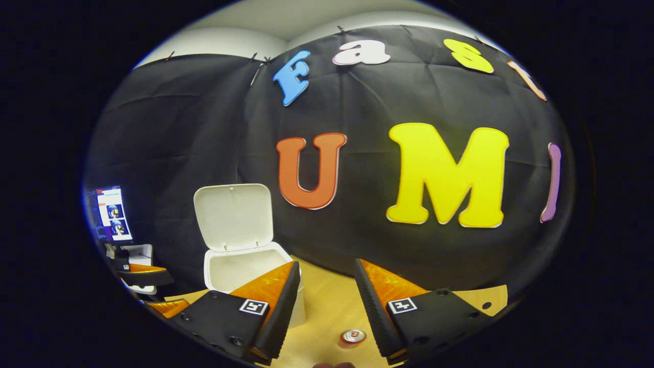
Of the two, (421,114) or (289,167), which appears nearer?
(421,114)

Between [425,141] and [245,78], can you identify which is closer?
[425,141]

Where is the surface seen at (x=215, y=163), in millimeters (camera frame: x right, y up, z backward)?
(-533, 138, -636)

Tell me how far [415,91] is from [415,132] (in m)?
0.139

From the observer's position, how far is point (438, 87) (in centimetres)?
27.8

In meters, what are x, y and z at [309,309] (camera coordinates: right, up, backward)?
(-0.063, -0.472, -0.411)

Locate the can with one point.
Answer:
(353,336)

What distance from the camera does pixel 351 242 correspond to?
49.3cm

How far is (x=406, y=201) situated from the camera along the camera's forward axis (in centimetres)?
39.1

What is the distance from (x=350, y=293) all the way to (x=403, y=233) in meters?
0.349

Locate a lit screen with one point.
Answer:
(113,213)

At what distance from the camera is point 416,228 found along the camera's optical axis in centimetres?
38.3

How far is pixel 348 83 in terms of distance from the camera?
417 millimetres

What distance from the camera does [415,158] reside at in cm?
36.5

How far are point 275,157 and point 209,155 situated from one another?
1.302 ft

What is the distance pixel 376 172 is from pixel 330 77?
40.8cm

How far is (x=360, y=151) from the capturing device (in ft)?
1.451

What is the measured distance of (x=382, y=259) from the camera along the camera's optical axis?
1.457 feet

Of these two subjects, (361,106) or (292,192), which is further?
(292,192)
